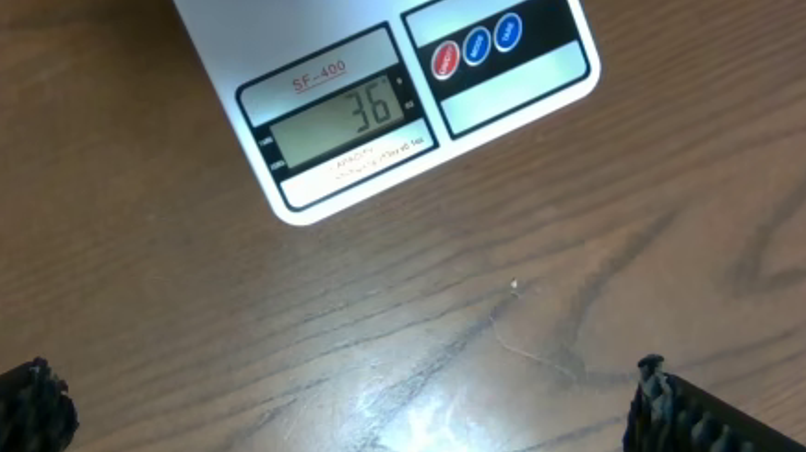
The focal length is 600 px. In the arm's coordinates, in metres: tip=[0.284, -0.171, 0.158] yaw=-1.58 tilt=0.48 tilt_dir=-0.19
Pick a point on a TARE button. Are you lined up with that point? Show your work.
TARE button: at (509, 28)
Spot straight below the gripper: (316, 281)
Gap right in the picture ≈ 0.077 m
Gap up in the picture ≈ 0.107 m
Picture right, in the arm's axes = (cos(yaw), sin(yaw)) = (cos(-1.58), sin(-1.58)) = (-0.009, -1.000)
Picture up, in the arm's axes = (-sin(yaw), cos(yaw)) = (1.000, -0.009)
Move = gap right * picture right + gap up * picture up = 0.077 * (-0.009, -1.000) + 0.107 * (1.000, -0.009) = (0.106, -0.078) m
New position = tip + move = (0.284, -0.171) + (0.106, -0.078) = (0.390, -0.249) m
Length of the move = sqrt(0.106^2 + (-0.078)^2) = 0.132 m
Lined up (within 0.02 m)? 0.132 >= 0.02, so no
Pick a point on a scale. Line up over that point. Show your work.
Scale: at (388, 21)
Spot straight below the gripper: (316, 281)
Gap right in the picture ≈ 0.026 m
Gap up in the picture ≈ 0.107 m
Picture right, in the arm's axes = (cos(yaw), sin(yaw)) = (cos(-1.58), sin(-1.58)) = (-0.009, -1.000)
Picture up, in the arm's axes = (-sin(yaw), cos(yaw)) = (1.000, -0.009)
Move = gap right * picture right + gap up * picture up = 0.026 * (-0.009, -1.000) + 0.107 * (1.000, -0.009) = (0.107, -0.027) m
New position = tip + move = (0.284, -0.171) + (0.107, -0.027) = (0.391, -0.198) m
Length of the move = sqrt(0.107^2 + (-0.027)^2) = 0.110 m
Lined up already (within 0.02 m)? 0.110 >= 0.02, so no
